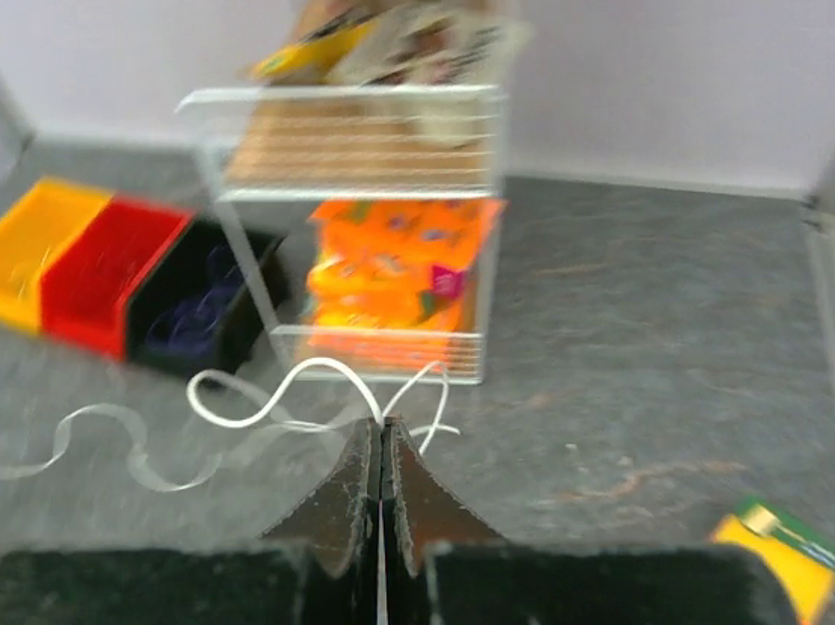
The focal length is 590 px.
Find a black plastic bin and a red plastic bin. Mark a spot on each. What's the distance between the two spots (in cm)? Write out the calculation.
Black plastic bin: pixel (191, 320), depth: about 66.0 cm
Red plastic bin: pixel (86, 287), depth: about 68.6 cm
Difference across the image: about 13.8 cm
Depth difference = 68.6 - 66.0 = 2.6 cm
Distance = sqrt(difference across the image^2 + depth difference^2) = sqrt(13.8^2 + 2.6^2) = 14.0 cm
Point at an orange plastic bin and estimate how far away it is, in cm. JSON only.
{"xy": [6, 263], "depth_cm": 71.5}
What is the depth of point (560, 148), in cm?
75.1
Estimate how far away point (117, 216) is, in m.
0.70
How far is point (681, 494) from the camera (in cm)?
50.8
